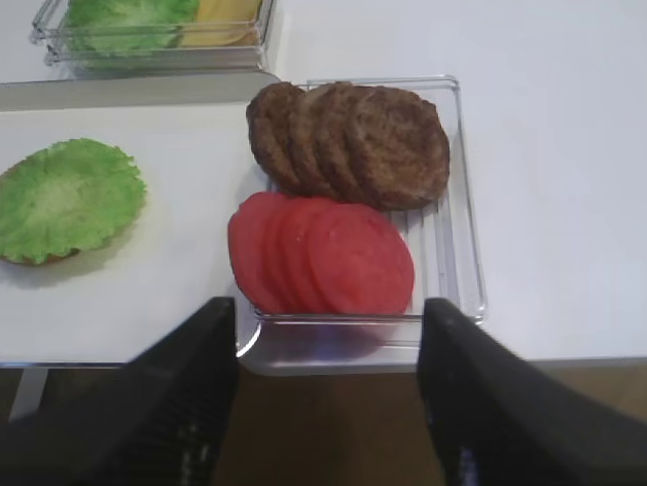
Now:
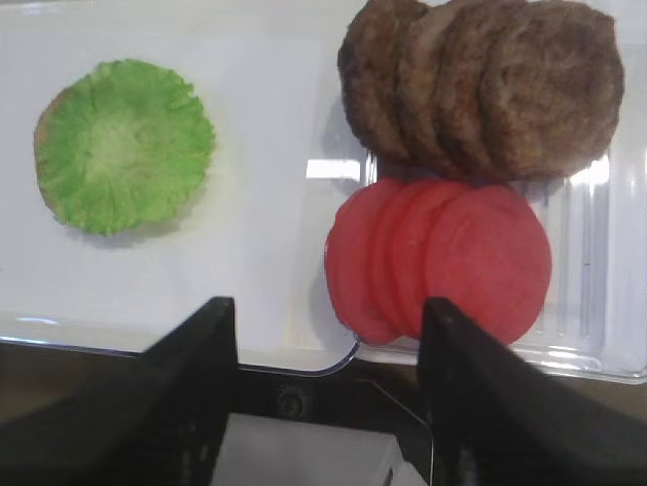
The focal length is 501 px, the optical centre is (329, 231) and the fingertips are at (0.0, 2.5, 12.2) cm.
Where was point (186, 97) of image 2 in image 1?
[126, 165]
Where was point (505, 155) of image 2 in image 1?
[365, 174]
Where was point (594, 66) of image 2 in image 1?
[425, 133]
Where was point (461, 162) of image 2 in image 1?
[336, 185]
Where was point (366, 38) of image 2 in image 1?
[267, 97]
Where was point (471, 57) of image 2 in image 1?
[338, 110]
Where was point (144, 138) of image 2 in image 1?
[84, 192]
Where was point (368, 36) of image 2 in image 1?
[269, 96]
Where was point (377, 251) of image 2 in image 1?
[269, 236]
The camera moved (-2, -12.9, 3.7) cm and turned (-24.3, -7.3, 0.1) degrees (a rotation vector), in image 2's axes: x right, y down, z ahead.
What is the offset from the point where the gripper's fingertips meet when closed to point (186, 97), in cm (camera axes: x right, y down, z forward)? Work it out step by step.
In image 1: (126, 165)
Lens distortion: small
With the camera's turn undone = (126, 165) rotated by (24.3, 7.3, -0.1) degrees = (172, -70)
Shift in y = -70 - 97 = -167 px
Pixels from centre = -70 - 231 = -301 px
Depth = (focal length · move down - pixels from centre · move ahead) / shift = (501 · (-12.9) - (-301) · 3.7) / (-167) = (-6462.9 - (-1113.7)) / (-167) = -5349.2 / (-167) = 32.0 cm
Right of the camera = (x - centre x) · depth / focal length = (186 - 329) · 32.0 / 501 = -9.1 cm
Down from the camera = (y - centre y) · depth / focal length = (97 - 231) · 32.0 / 501 = -8.6 cm
Offset = (right, down, depth) - fingertips = (-9.1, -8.6, 32.0) - (0.0, 2.5, 12.2) = (-9.1, -11.1, 19.8) cm
Between the fingers? no
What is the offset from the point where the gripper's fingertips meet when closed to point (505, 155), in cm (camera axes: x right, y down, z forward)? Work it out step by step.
In image 1: (365, 174)
Lens distortion: small
With the camera's turn undone = (365, 174) rotated by (24.3, 7.3, -0.1) degrees = (442, -72)
Shift in y = -72 - 155 = -227 px
Pixels from centre = -72 - 231 = -303 px
Depth = (focal length · move down - pixels from centre · move ahead) / shift = (501 · (-12.9) - (-303) · 3.7) / (-227) = (-6462.9 - (-1121.1)) / (-227) = -5341.8 / (-227) = 23.5 cm
Right of the camera = (x - centre x) · depth / focal length = (505 - 329) · 23.5 / 501 = 8.3 cm
Down from the camera = (y - centre y) · depth / focal length = (155 - 231) · 23.5 / 501 = -3.6 cm
Offset = (right, down, depth) - fingertips = (8.3, -3.6, 23.5) - (0.0, 2.5, 12.2) = (8.3, -6.1, 11.3) cm
Between the fingers? no
